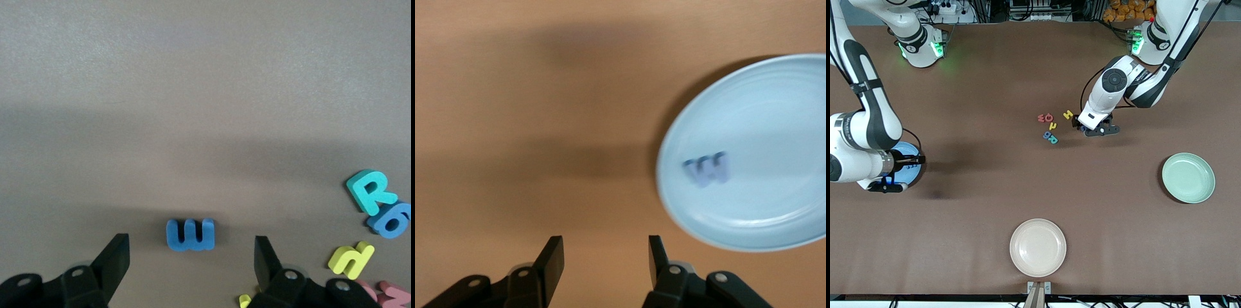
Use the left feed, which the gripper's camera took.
what is distance of the small blue letter near column 190, row 235 to the camera
In millimetres, please. Number only. Answer: 190
Tell me the distance from the camera to point column 280, row 203. In millimetres, please. Number only. Answer: 195
Distance of point column 106, row 187 from the lens? In millimetres, please. Number only. Answer: 186
distance from camera to point column 119, row 145? In millimetres, please. Number only. Answer: 180
If I'm looking through this camera, how far away is point column 131, row 298? In millimetres, please. Number only. Answer: 209
Estimate the distance from the camera to point column 13, row 251. In millimetres, please. Number only. Answer: 195
What distance separates point column 19, row 191 from the camera? In millimetres, please. Number only. Answer: 185
What is the distance between point column 314, row 236 and the small blue letter near column 190, row 235, measured point to point? In millimetres, please. Number only. Answer: 102
